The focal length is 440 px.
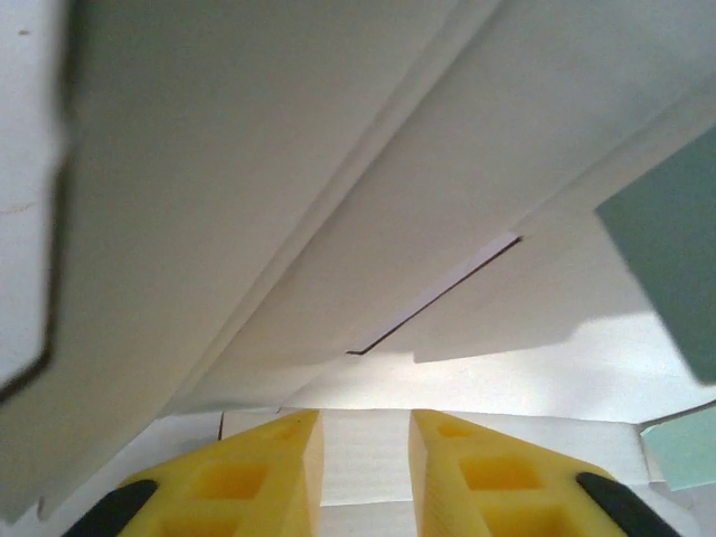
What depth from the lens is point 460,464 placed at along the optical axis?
6.9 cm

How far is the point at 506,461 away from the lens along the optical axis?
0.232ft

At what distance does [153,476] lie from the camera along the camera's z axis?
66mm

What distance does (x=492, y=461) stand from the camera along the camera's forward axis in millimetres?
71

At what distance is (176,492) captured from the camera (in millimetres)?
61

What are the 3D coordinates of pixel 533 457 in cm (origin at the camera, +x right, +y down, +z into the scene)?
(2.8, 3.0, 6.9)

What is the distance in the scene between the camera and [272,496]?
0.199 feet

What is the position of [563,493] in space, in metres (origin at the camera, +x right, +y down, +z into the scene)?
(0.028, 0.031, 0.059)

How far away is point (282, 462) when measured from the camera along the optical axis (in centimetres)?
6.9

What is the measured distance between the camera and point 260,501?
5.9 centimetres

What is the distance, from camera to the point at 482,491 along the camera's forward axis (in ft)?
0.20

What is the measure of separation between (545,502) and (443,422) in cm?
2.7

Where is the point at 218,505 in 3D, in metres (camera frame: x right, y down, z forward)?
(-0.019, 0.032, 0.059)
